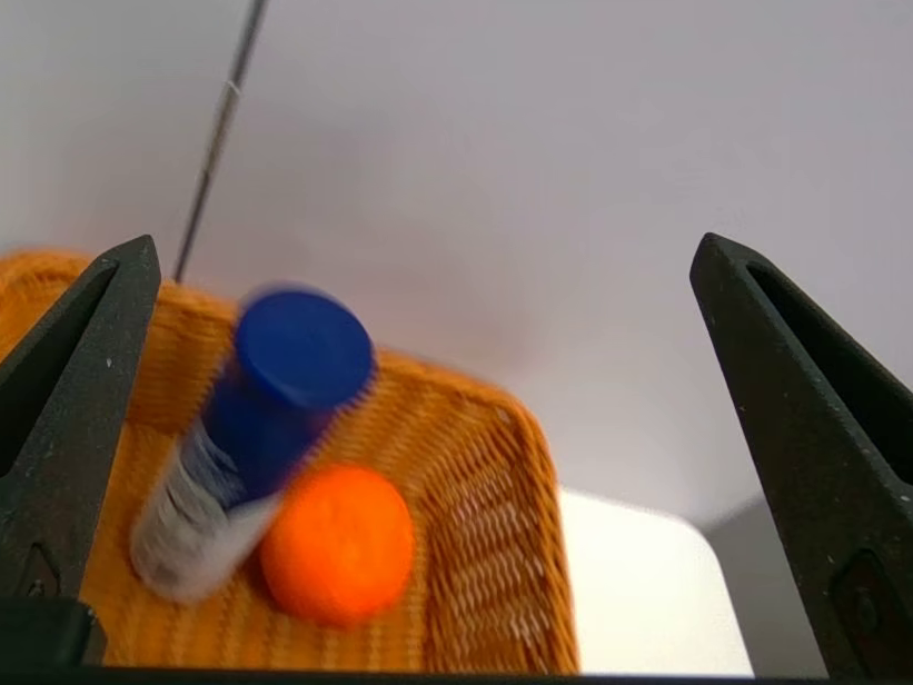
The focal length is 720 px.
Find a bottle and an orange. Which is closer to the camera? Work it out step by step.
Bottle: at (267, 407), depth ≈ 22.9 cm
Orange: at (339, 543), depth ≈ 31.7 cm
Compare the depths: 22.9 < 31.7
Closer to the camera: bottle
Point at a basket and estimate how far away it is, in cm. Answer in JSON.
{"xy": [489, 506], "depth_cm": 39.0}
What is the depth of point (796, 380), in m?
0.088
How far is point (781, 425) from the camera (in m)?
0.092
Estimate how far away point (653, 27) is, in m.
0.260
